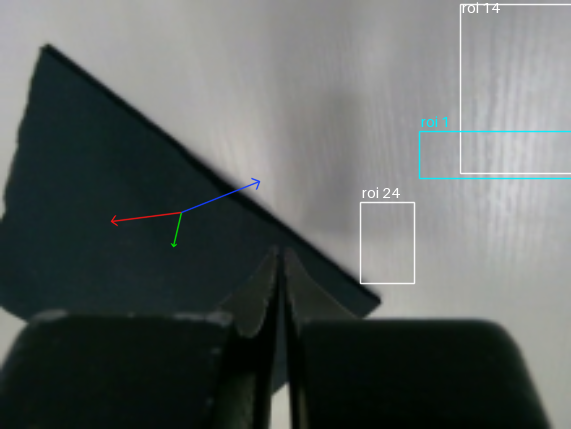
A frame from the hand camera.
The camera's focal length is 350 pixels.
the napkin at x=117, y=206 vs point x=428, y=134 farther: the napkin at x=117, y=206
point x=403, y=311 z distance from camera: 175 millimeters
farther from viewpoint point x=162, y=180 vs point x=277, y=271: point x=162, y=180
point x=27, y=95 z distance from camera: 183 millimeters
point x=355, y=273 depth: 173 millimeters
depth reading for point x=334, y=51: 135 millimeters
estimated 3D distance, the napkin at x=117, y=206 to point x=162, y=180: 38 millimeters
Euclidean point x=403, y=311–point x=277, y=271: 90 millimeters
